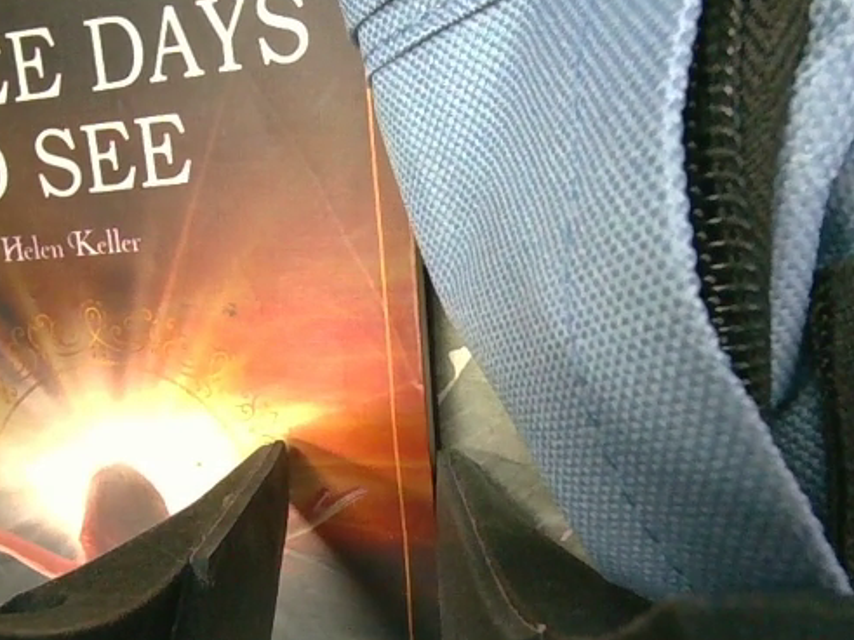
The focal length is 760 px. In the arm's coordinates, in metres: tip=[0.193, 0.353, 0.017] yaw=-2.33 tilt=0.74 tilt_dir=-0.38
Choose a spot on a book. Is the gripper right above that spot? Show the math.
Book: pixel (84, 209)
Going straight down, the gripper lands at: (358, 465)
Error right in the image ≈ -0.052 m
Error up in the image ≈ 0.050 m
Image right, in the arm's axes = (cos(yaw), sin(yaw)) = (cos(-2.33), sin(-2.33)) = (-0.688, -0.725)
Image up, in the arm's axes = (-sin(yaw), cos(yaw)) = (0.725, -0.688)
Move = error right × image right + error up × image up = -0.052 × (-0.688, -0.725) + 0.050 × (0.725, -0.688) = (0.072, 0.003) m
New position = tip + move = (0.193, 0.353) + (0.072, 0.003) = (0.265, 0.356) m
Length of the move = √(0.072² + 0.003²) = 0.072 m
Lined up (within 0.02 m)? 0.072 ≥ 0.02, so no
